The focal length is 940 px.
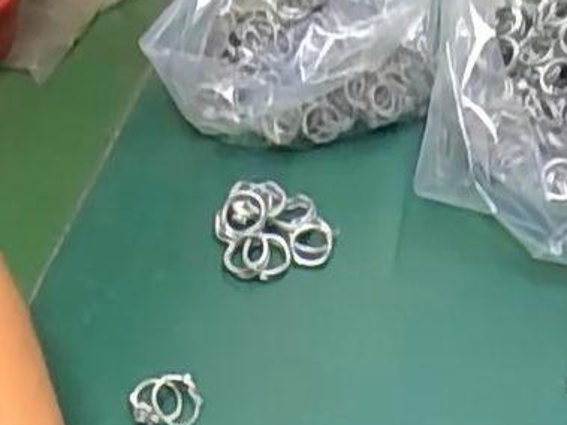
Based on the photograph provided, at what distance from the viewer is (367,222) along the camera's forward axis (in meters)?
0.460

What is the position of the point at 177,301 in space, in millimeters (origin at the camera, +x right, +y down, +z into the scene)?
(-47, 39, 421)

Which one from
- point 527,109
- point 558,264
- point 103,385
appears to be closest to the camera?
point 103,385

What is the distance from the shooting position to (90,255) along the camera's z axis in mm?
437

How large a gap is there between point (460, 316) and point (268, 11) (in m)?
0.196

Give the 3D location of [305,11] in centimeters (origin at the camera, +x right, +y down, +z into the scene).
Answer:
(1.2, -10.9, 50.6)

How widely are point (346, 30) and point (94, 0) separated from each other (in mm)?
1428

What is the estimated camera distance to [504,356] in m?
0.418

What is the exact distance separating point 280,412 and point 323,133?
0.167 metres

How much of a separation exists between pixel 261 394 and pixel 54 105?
1241 mm

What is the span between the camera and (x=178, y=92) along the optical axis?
0.480m

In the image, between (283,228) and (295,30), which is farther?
(295,30)

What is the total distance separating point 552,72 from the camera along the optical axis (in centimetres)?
47.5

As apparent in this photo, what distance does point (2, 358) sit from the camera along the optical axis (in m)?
0.320

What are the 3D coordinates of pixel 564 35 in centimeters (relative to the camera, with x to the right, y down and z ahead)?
(14.4, -9.0, 47.4)

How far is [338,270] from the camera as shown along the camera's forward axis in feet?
1.460

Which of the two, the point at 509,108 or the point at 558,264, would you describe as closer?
the point at 558,264

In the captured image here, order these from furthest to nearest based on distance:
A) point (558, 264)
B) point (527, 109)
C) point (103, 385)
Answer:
point (527, 109)
point (558, 264)
point (103, 385)

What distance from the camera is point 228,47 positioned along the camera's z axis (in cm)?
50.7

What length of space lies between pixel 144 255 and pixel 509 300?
0.168 metres

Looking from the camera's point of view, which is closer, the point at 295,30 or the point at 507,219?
the point at 507,219

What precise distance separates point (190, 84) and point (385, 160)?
10.8 centimetres

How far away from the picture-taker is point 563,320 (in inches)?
16.73
